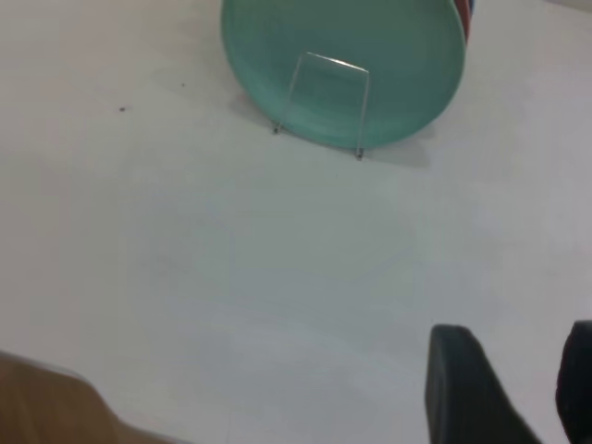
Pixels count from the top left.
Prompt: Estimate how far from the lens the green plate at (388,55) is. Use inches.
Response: 20.1in

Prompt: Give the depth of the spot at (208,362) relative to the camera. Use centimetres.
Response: 42.8cm

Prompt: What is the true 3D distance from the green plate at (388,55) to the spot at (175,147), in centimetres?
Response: 21.2cm

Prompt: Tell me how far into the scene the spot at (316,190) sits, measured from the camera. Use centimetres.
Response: 51.7cm

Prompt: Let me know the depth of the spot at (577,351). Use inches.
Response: 4.8in

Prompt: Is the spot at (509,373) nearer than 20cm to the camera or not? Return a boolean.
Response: False

